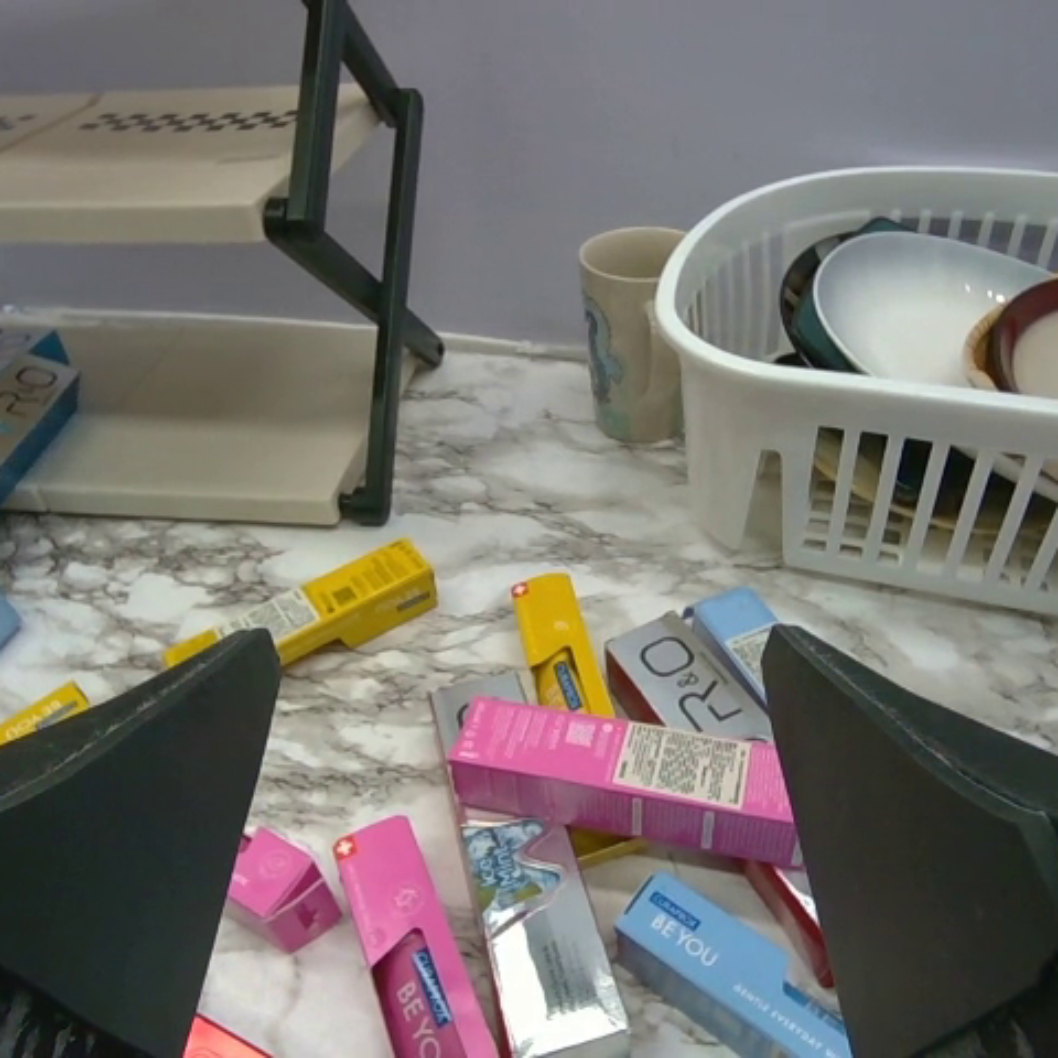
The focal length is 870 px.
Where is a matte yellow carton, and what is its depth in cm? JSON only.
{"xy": [384, 589], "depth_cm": 51.9}
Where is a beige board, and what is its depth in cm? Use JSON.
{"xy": [150, 166], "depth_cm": 53.8}
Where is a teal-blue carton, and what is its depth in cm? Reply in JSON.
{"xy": [688, 948], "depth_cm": 34.7}
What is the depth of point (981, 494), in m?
0.45
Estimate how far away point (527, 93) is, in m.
0.68
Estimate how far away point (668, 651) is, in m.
0.46
